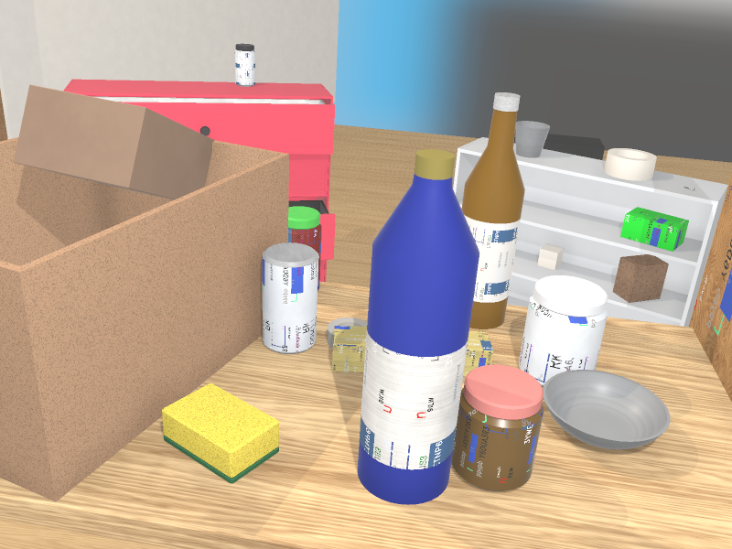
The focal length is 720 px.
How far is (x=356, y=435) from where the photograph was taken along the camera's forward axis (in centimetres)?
73.4

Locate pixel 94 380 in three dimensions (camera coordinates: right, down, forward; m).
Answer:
(-0.240, 0.093, 0.635)

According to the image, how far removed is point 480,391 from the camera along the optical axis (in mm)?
646

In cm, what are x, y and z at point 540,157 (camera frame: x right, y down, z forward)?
(43.8, -29.3, 180.5)

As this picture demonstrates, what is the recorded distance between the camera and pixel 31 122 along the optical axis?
75.8cm

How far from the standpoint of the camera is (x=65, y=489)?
2.073 feet

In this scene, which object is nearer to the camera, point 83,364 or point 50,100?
point 83,364

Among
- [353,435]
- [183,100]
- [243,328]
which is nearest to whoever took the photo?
[353,435]

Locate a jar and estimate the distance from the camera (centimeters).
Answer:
(498, 427), 63.3 centimeters

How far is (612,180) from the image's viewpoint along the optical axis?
166.2cm

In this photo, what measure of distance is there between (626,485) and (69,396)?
517mm

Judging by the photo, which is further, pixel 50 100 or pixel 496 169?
pixel 496 169

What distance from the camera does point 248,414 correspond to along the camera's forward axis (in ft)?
2.271

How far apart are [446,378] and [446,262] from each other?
10.7 centimetres

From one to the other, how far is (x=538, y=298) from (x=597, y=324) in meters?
0.069

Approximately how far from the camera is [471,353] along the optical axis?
0.832m

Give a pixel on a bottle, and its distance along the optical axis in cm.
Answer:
(495, 214), 88.7 cm

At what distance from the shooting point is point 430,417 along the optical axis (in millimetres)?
609

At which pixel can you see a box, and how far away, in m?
[112, 144], 0.740 m

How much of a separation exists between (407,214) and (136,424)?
1.165ft
